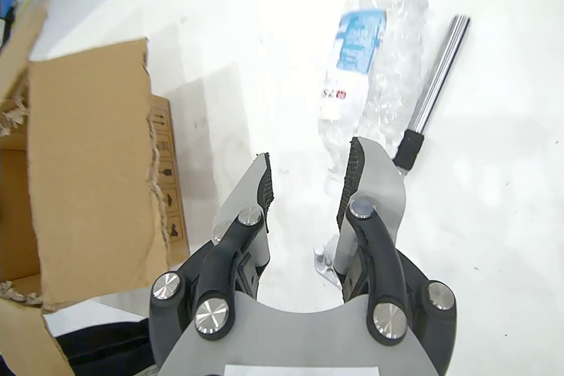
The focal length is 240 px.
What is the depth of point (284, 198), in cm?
27.4
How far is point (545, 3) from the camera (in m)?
0.18
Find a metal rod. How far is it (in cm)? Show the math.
Location: (460, 23)
Opposite edges: (414, 131), (463, 15)
Span in the image = √((463 - 414)² + (131 - 15)²) = 126 px
True span ≈ 11.0 cm
Depth = focal length · true span / span in the image = 240 · 11.0 / 126 = 21.0 cm
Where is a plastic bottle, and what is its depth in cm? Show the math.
Location: (370, 90)
Opposite edges: (326, 76), (416, 96)
Span in the image = √((416 - 326)² + (96 - 76)²) = 92 px
True span ≈ 7.8 cm
Depth = focal length · true span / span in the image = 240 · 7.8 / 92 = 20.3 cm
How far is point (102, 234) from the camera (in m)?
0.21
